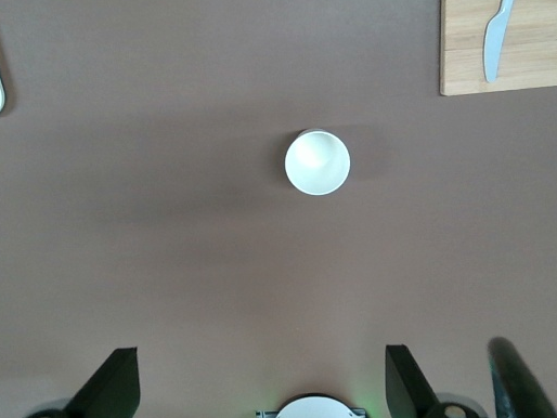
In camera coordinates, pixel (399,34) has a depth of 50.7 cm.
Relative to the camera, pixel (47,52) sits at a depth of 53.0 cm.
Relative to pixel (364,175), pixel (526,354) is further back by 9.4 cm.
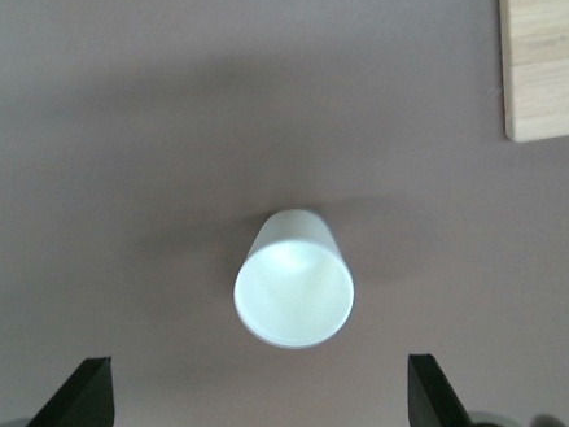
In camera coordinates, pixel (51,27) has a depth of 33.8 cm.
Relative to the camera, pixel (73,4) sits at a depth of 33.2 cm.
Relative to pixel (86,51), pixel (145,369) is further back by 10.1 cm.
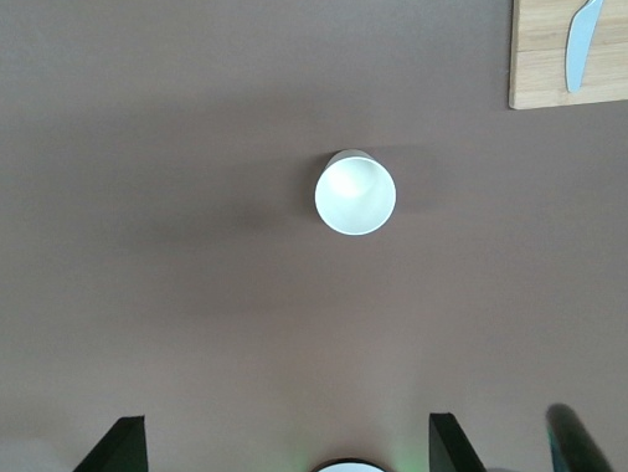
In camera coordinates, pixel (211,380) has a depth of 63.6 cm.
Relative to the camera, pixel (178,340) sits at a depth of 61.3 cm.
